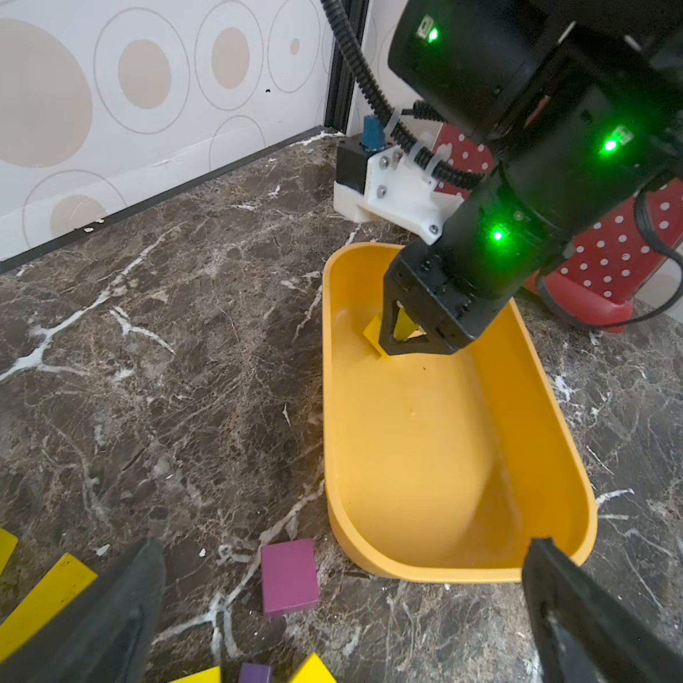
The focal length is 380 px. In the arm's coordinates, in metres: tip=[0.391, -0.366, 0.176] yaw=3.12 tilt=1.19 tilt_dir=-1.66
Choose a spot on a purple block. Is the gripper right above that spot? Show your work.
Purple block: pixel (288, 567)
Going straight down, the gripper lands at: (296, 636)
Offset right in the picture ≈ -0.009 m
Offset up in the picture ≈ 0.026 m
Picture right, in the arm's axes = (cos(yaw), sin(yaw)) = (cos(3.12), sin(3.12)) = (-1.000, 0.022)
Picture up, in the arm's axes = (-sin(yaw), cos(yaw)) = (-0.022, -1.000)
Move = offset right × picture right + offset up × picture up = -0.009 × (-1.000, 0.022) + 0.026 × (-0.022, -1.000) = (0.008, -0.026) m
Goal = tip + move = (0.391, -0.366) + (0.008, -0.026) = (0.399, -0.392) m
Distance to move = √(0.008² + (-0.026)²) = 0.027 m
Lined up (within 0.02 m)? 0.027 ≥ 0.02, so no
